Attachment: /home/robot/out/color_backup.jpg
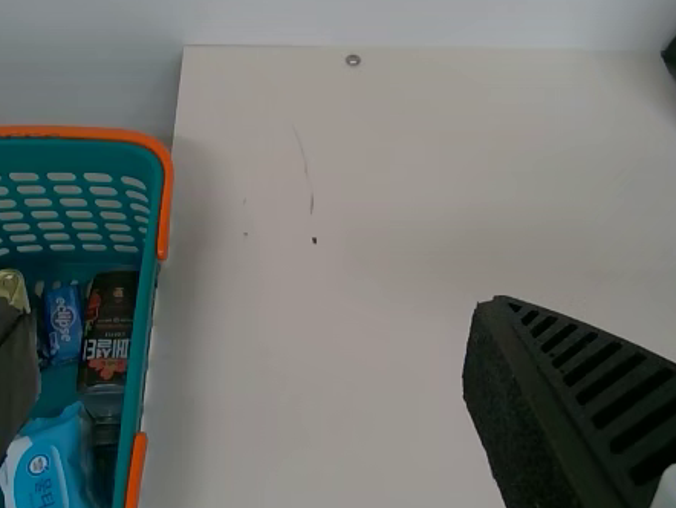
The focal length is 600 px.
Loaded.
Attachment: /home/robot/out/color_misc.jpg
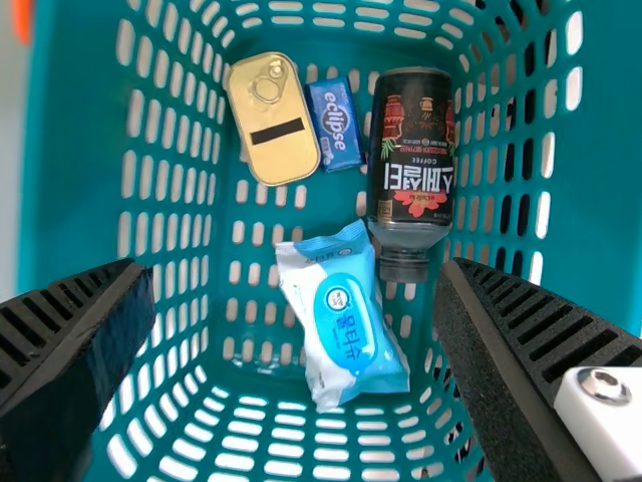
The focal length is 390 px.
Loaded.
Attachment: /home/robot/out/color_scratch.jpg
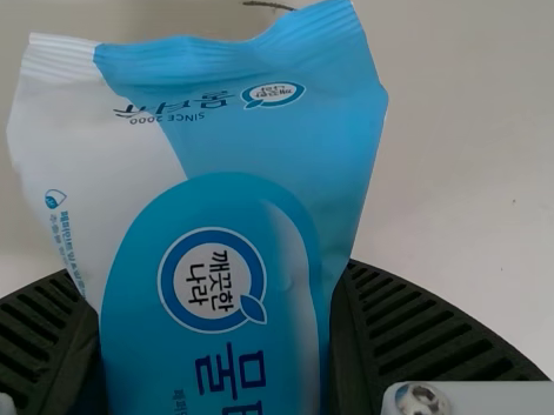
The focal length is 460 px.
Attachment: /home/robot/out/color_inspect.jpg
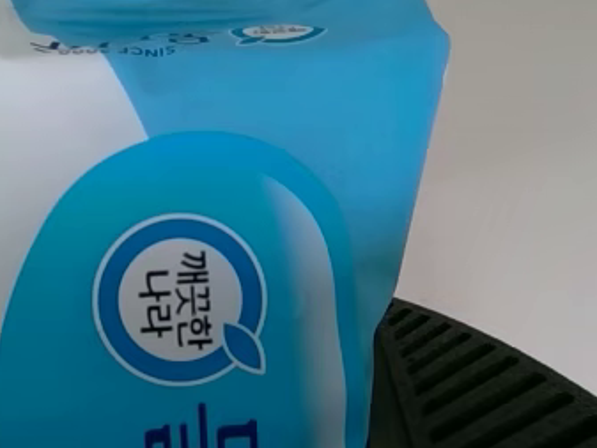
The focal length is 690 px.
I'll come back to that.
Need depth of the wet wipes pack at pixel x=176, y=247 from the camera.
Approx. 0.086 m.

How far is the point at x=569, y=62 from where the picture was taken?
Approx. 0.204 m.

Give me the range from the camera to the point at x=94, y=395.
Approx. 0.083 m.

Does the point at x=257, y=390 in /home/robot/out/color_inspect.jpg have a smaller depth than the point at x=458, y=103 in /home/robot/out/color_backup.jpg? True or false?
True.

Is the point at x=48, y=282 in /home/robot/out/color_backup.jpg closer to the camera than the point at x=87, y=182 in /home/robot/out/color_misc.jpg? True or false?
False.

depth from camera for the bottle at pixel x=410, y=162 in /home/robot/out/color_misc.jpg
Approx. 0.290 m.

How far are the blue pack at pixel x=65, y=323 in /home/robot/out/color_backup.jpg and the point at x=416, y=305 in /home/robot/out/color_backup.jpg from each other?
Approx. 0.344 m.

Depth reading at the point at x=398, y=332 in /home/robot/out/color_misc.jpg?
Approx. 0.366 m.

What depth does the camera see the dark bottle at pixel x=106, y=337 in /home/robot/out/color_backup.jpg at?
Approx. 0.522 m.

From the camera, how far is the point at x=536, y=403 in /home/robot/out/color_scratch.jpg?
Approx. 0.064 m.

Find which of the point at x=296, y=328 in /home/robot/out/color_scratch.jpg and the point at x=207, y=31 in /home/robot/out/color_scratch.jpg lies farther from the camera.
The point at x=207, y=31 in /home/robot/out/color_scratch.jpg.

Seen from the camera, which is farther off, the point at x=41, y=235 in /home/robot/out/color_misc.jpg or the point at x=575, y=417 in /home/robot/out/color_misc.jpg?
The point at x=41, y=235 in /home/robot/out/color_misc.jpg.

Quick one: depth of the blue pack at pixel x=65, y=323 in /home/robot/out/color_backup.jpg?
Approx. 0.570 m.

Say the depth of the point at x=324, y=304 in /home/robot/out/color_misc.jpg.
Approx. 0.308 m.

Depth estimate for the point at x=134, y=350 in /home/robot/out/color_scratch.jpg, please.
Approx. 0.087 m.

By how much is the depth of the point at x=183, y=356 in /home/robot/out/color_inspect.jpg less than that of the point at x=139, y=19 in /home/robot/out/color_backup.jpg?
0.475 m.

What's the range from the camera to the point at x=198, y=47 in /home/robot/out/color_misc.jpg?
Approx. 0.272 m.

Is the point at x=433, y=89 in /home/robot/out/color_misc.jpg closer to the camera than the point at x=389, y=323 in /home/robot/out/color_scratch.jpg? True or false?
False.

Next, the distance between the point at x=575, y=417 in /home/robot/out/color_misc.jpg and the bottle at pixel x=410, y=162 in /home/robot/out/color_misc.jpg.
Approx. 0.245 m.

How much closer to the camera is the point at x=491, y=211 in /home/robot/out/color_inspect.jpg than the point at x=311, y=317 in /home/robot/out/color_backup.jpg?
0.273 m.

